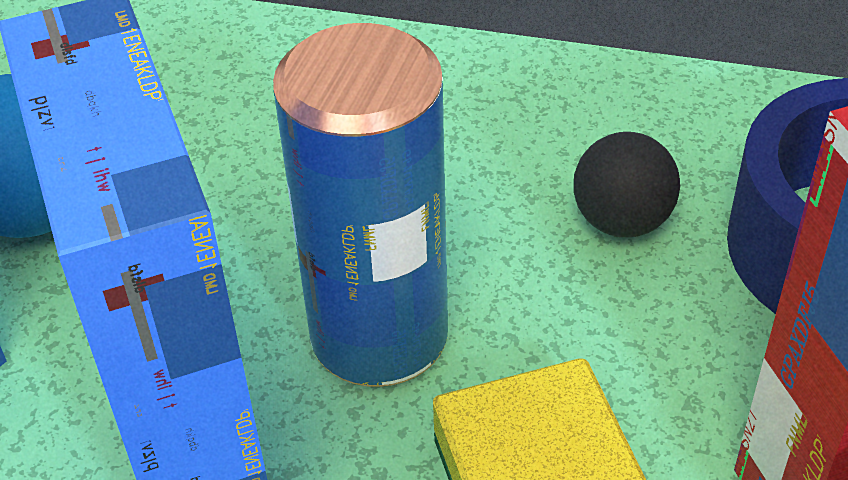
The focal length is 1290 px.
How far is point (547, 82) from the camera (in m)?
0.60
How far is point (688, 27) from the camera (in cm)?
167.9
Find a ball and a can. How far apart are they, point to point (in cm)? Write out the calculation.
Ball: pixel (626, 184), depth ~ 50.0 cm
Can: pixel (367, 198), depth ~ 40.5 cm
Gap in the image plane ~ 9.7 cm
Depth gap = 50.0 - 40.5 = 9.5 cm
Distance = sqrt(gap in the image plane**2 + depth gap**2) = sqrt(9.7**2 + 9.5**2) = 13.6 cm
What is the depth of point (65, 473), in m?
0.46
